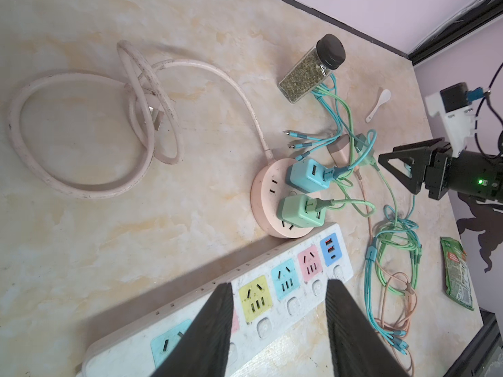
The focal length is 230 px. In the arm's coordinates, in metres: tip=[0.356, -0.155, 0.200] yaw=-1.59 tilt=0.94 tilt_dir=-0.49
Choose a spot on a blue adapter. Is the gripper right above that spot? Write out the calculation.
Blue adapter: pixel (307, 174)
Where the gripper would land: (182, 268)
Offset right in the picture ≈ 0.115 m
Offset up in the picture ≈ 0.097 m
Picture right, in the arm's axes = (cos(yaw), sin(yaw)) = (cos(-1.59), sin(-1.59)) = (-0.019, -1.000)
Picture up, in the arm's axes = (-sin(yaw), cos(yaw)) = (1.000, -0.019)
Move = offset right · picture right + offset up · picture up = 0.115 · (-0.019, -1.000) + 0.097 · (1.000, -0.019) = (0.095, -0.117) m
Target = tip + move = (0.356, -0.155) + (0.095, -0.117) = (0.451, -0.272) m
Length of the move = √(0.095² + (-0.117)²) = 0.151 m
Lined up (within 0.02 m)? 0.151 ≥ 0.02, so no
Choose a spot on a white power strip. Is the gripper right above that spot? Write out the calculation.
White power strip: pixel (266, 296)
Where the gripper would land: (182, 268)
Offset right in the picture ≈ 0.088 m
Offset up in the picture ≈ -0.028 m
Picture right, in the arm's axes = (cos(yaw), sin(yaw)) = (cos(-1.59), sin(-1.59)) = (-0.019, -1.000)
Picture up, in the arm's axes = (-sin(yaw), cos(yaw)) = (1.000, -0.019)
Move = offset right · picture right + offset up · picture up = 0.088 · (-0.019, -1.000) + (-0.028) · (1.000, -0.019) = (-0.030, -0.087) m
Target = tip + move = (0.356, -0.155) + (-0.030, -0.087) = (0.326, -0.242) m
Length of the move = √((-0.030)² + (-0.087)²) = 0.092 m
Lined up (within 0.02 m)? 0.092 ≥ 0.02, so no
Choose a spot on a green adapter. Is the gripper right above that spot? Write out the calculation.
Green adapter: pixel (299, 212)
Where the gripper would land: (182, 268)
Offset right in the picture ≈ 0.102 m
Offset up in the picture ≈ 0.054 m
Picture right, in the arm's axes = (cos(yaw), sin(yaw)) = (cos(-1.59), sin(-1.59)) = (-0.019, -1.000)
Picture up, in the arm's axes = (-sin(yaw), cos(yaw)) = (1.000, -0.019)
Move = offset right · picture right + offset up · picture up = 0.102 · (-0.019, -1.000) + 0.054 · (1.000, -0.019) = (0.052, -0.103) m
Target = tip + move = (0.356, -0.155) + (0.052, -0.103) = (0.408, -0.258) m
Length of the move = √(0.052² + (-0.103)²) = 0.115 m
Lined up (within 0.02 m)? 0.115 ≥ 0.02, so no
